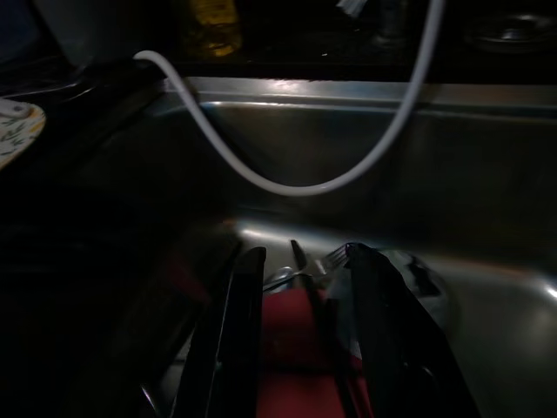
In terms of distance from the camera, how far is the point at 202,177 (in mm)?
434

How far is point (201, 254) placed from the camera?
46.1 centimetres

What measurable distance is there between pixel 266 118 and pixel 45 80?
262mm

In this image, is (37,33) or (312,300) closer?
(312,300)

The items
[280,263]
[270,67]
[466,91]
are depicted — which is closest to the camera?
[466,91]

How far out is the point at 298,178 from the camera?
1.307ft

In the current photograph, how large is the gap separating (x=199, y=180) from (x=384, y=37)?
261 mm

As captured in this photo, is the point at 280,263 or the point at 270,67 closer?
the point at 270,67

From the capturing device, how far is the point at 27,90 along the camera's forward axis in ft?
1.243

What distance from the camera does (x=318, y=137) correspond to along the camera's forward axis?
36.2 cm

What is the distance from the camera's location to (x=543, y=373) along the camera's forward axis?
30.8 centimetres

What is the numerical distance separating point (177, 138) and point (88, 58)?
5.67 inches

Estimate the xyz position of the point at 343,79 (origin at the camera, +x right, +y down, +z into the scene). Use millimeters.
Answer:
(63, -117, 337)

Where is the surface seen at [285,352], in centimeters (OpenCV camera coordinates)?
(0.8, 15.7, 36.1)

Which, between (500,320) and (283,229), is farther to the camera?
(283,229)

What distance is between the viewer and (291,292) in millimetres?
420

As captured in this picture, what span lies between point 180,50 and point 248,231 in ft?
0.795

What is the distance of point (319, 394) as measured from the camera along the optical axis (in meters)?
0.326

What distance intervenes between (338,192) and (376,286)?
30.5cm

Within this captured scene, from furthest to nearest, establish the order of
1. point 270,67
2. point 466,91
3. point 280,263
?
1. point 280,263
2. point 270,67
3. point 466,91

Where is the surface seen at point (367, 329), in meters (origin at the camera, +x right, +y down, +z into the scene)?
(0.022, 0.031, 0.084)

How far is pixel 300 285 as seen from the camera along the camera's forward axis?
427 mm

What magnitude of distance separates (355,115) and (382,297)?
278 mm
